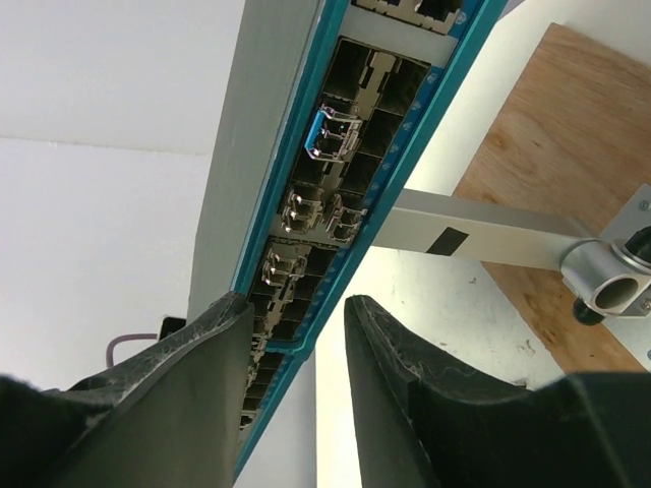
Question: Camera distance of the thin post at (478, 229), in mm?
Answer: The camera is 284 millimetres from the thin post at (478, 229).

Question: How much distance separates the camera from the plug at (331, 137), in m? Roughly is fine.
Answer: It's roughly 0.12 metres from the lens.

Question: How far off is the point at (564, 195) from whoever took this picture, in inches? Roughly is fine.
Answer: The point at (564, 195) sits about 15 inches away.

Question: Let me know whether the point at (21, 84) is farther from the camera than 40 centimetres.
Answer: Yes

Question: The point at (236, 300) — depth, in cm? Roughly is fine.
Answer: 13 centimetres, roughly.

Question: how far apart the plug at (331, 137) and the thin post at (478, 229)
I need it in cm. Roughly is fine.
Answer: It's about 19 centimetres.

